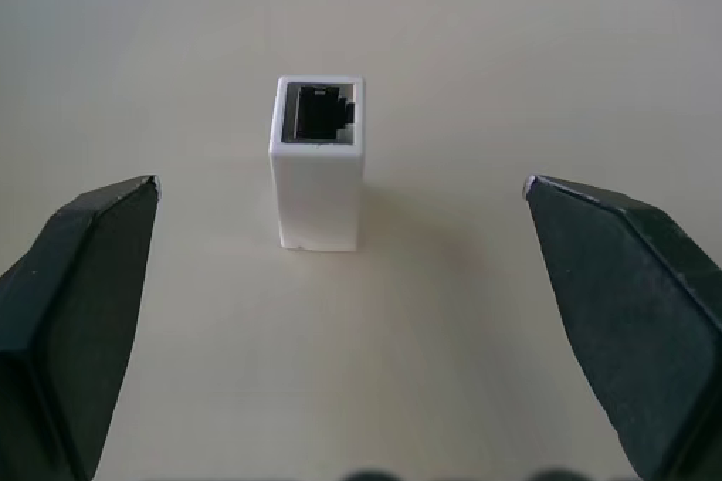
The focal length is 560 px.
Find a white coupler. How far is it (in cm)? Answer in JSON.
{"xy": [319, 162], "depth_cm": 11.5}
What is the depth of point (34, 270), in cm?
6.6
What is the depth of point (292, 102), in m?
0.120
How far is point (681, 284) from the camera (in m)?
0.065
